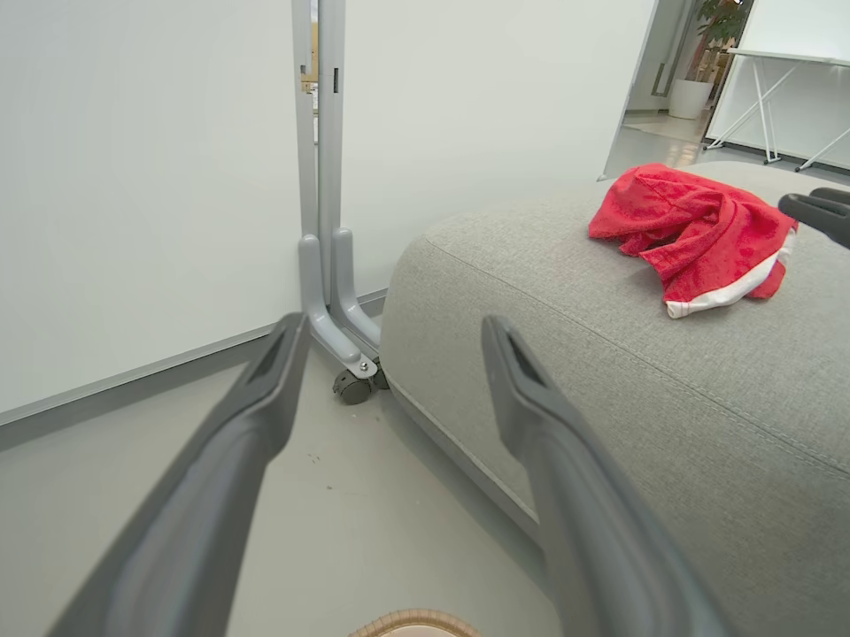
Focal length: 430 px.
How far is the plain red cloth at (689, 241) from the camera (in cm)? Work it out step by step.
Actual span ~ 18.2 cm
Edges: (606, 194), (775, 291)
Apparent span = sqrt((775 - 606)**2 + (291 - 194)**2) = 195 px
Distance from the camera = focal length * actual span / apparent span = 430 * 18.2 / 195 = 40.1 cm
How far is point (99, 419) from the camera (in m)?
0.677
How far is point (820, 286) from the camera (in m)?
0.426
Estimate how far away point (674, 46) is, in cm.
411.6
